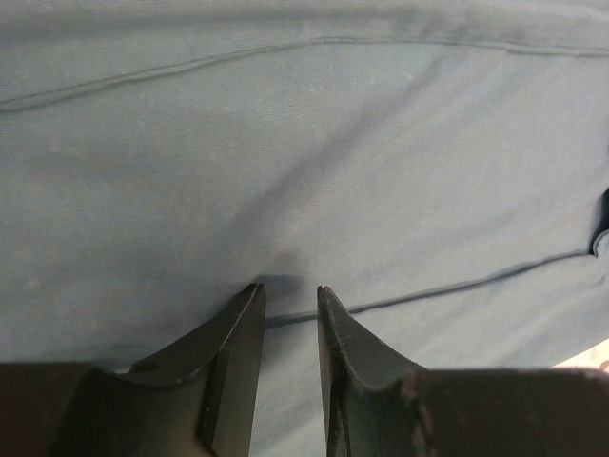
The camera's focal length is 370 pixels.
Input: Quick one: depth of the point at 585,192?
A: 126mm B: 250mm
Output: B
Input: Depth reading at the point at 320,147?
A: 74mm B: 149mm
Output: B
Input: Depth to the point at 440,364, please.
A: 223mm B: 106mm
Output: A
Input: Depth to the point at 571,322, please.
A: 282mm B: 425mm
Output: A
Input: what is distance of the point at 498,172 to the camera
A: 54mm B: 203mm C: 105mm D: 394mm
Output: B
Input: Is the point at 334,86 farther from the camera than the point at 234,338?
A: No B: Yes
Output: B
Input: Now find how far the point at 571,322 is from the point at 320,147.
A: 260mm B: 98mm C: 159mm
Output: A
